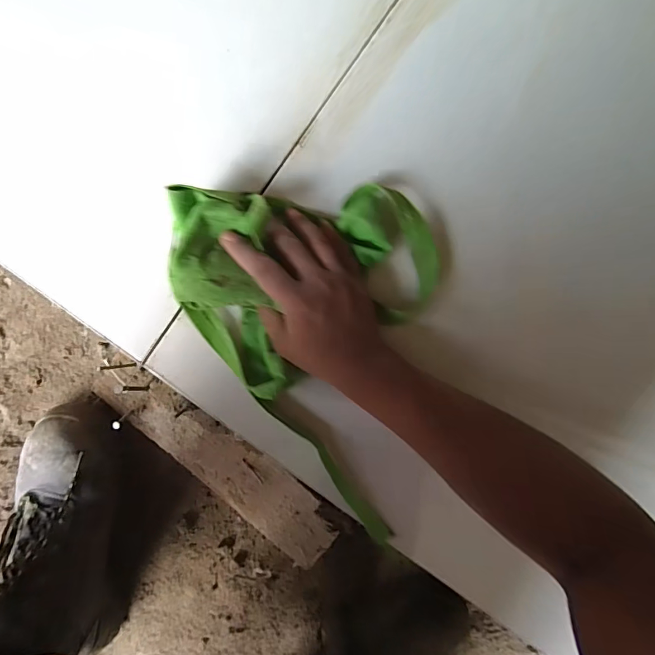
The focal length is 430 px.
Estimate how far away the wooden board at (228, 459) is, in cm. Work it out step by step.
Edge pixels: (103, 373), (320, 557)
Physical size ≈ 30.5 cm
Apparent size = √((320 - 103)² + (557 - 373)²) = 285 px
Depth = focal length · physical size / apparent size = 430 · 30.5 / 285 = 46.0 cm
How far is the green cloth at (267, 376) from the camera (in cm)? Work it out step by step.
Edge pixels: (380, 184), (380, 543)
Physical size ≈ 31.1 cm
Apparent size = 543 - 184 = 359 px
Depth = focal length · physical size / apparent size = 430 · 31.1 / 359 = 37.3 cm
